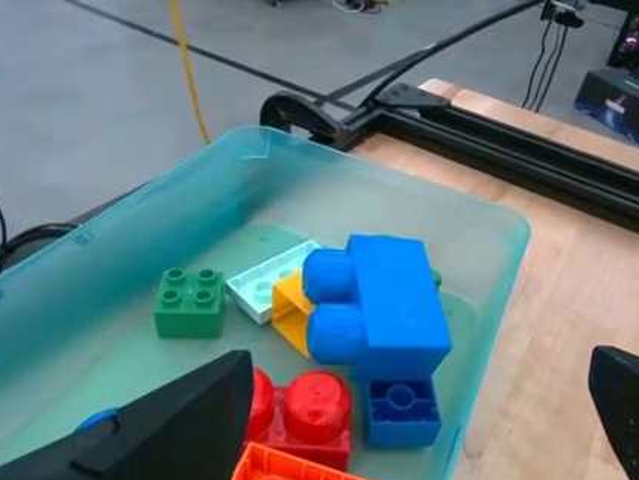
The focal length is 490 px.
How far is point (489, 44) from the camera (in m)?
3.580
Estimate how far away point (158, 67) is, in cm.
253.0
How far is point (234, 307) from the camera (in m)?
0.279
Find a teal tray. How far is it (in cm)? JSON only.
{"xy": [43, 351], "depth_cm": 22.3}
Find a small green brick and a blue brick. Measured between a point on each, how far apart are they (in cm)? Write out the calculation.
Small green brick: at (192, 306), depth: about 25.2 cm
Blue brick: at (401, 410), depth: about 21.0 cm
Gap in the image plane: about 11.3 cm
Depth gap = 25.2 - 21.0 = 4.2 cm
Distance = sqrt(gap in the image plane^2 + depth gap^2) = sqrt(11.3^2 + 4.2^2) = 12.1 cm
